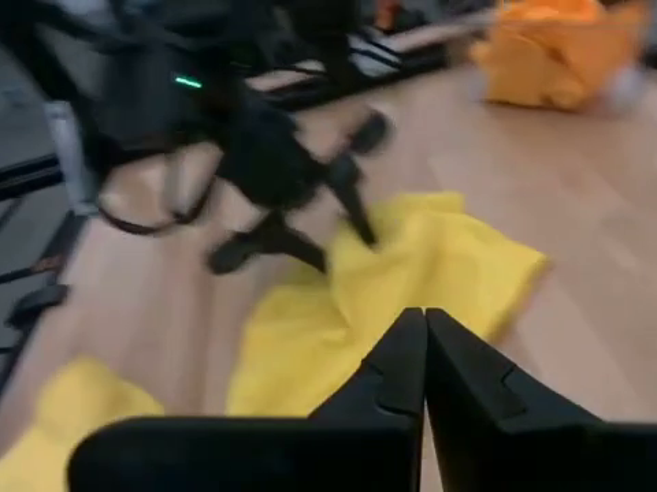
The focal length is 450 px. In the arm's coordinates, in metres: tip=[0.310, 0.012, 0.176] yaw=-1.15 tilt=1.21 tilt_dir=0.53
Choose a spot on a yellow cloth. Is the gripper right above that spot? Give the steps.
Yellow cloth: pixel (445, 264)
Going straight down, the gripper lands: below the image
Gap right in the image ≈ -0.005 m
Gap up in the image ≈ 0.161 m
Image right, in the arm's axes = (cos(yaw), sin(yaw)) = (cos(-1.15), sin(-1.15)) = (0.408, -0.913)
Image up, in the arm's axes = (-sin(yaw), cos(yaw)) = (0.913, 0.408)
Move = gap right × image right + gap up × image up = -0.005 × (0.408, -0.913) + 0.161 × (0.913, 0.408) = (0.145, 0.070) m
Goal = tip + move = (0.310, 0.012) + (0.145, 0.070) = (0.455, 0.082) m
Distance to move = √(0.145² + 0.070²) = 0.161 m
Lined up (within 0.02 m)? 0.161 ≥ 0.02, so no
